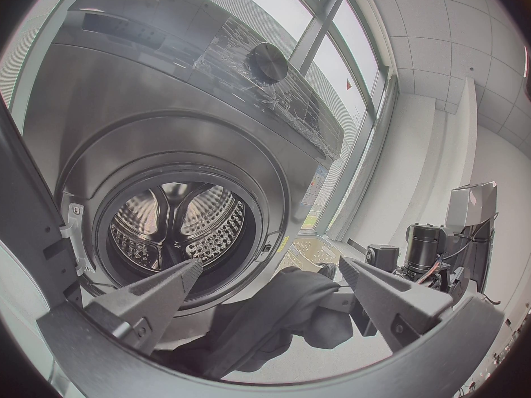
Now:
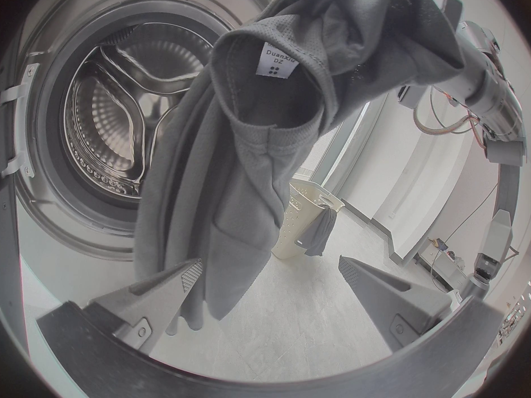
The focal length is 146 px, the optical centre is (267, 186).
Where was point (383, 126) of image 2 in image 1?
[384, 165]
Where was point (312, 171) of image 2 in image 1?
[315, 218]
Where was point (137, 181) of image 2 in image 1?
[160, 243]
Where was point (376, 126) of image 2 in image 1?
[378, 165]
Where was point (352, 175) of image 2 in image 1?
[358, 215]
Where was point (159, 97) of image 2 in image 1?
[179, 182]
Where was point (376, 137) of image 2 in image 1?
[379, 177]
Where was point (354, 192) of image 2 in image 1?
[360, 232]
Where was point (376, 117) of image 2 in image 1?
[377, 157]
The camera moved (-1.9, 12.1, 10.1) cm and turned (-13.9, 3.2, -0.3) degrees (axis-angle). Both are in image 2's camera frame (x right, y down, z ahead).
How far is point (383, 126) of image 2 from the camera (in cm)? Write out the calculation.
Same point in image 1: (384, 165)
Lens distortion: too large to triangulate
Depth ≈ 165.2 cm
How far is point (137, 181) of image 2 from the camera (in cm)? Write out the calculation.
Same point in image 1: (160, 243)
Lens distortion: too large to triangulate
Depth ≈ 37.9 cm
